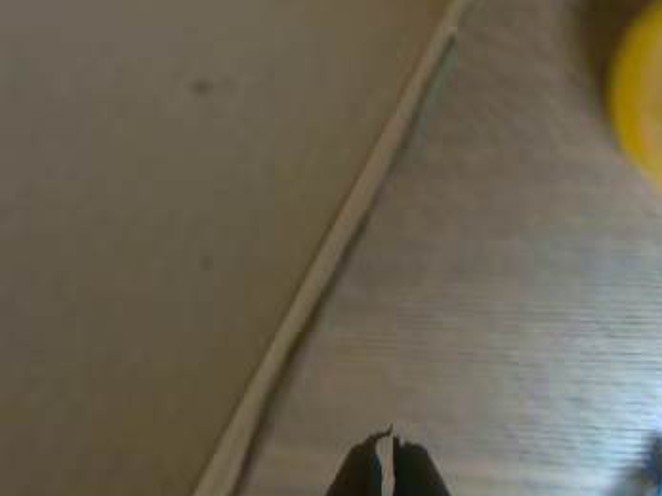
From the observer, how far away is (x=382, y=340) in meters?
0.16

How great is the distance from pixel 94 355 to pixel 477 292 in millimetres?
105

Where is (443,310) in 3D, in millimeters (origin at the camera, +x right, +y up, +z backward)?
(29, -16, -157)

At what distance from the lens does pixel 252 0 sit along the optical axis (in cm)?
14.5

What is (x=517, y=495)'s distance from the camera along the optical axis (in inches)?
6.61

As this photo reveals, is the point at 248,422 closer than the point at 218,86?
No

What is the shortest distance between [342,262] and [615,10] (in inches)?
3.41

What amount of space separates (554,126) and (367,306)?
0.06 meters

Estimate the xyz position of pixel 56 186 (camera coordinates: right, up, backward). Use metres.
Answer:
(-0.070, 0.016, -0.165)

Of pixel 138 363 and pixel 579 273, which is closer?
pixel 579 273

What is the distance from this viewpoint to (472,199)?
0.487 feet

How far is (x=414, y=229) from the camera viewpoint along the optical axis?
0.501 feet

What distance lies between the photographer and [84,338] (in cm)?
17.5

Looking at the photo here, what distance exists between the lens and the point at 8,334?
17.9cm

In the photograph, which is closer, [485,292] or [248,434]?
[485,292]

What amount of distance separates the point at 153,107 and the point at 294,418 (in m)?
0.09

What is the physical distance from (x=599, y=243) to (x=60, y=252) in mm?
139

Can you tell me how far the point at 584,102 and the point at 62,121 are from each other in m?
0.13

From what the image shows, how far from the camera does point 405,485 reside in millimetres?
75

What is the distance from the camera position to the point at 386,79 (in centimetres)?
14.4

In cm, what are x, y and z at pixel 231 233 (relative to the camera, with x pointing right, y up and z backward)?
(-2.5, 0.4, -16.1)
